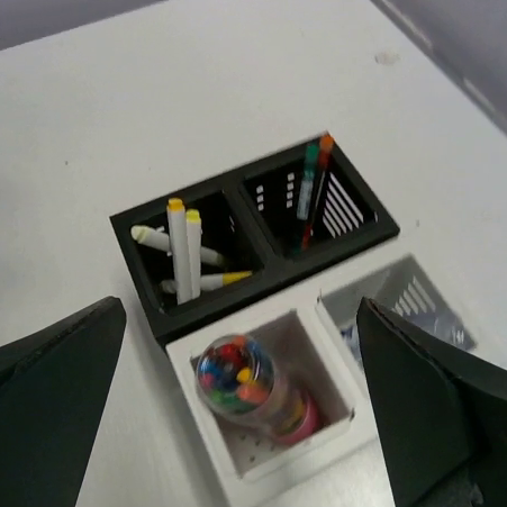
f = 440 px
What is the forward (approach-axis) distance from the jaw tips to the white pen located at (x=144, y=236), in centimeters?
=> About 13.4 cm.
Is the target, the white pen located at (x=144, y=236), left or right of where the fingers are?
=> Left.
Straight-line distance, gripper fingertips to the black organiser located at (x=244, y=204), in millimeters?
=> About 190 mm.
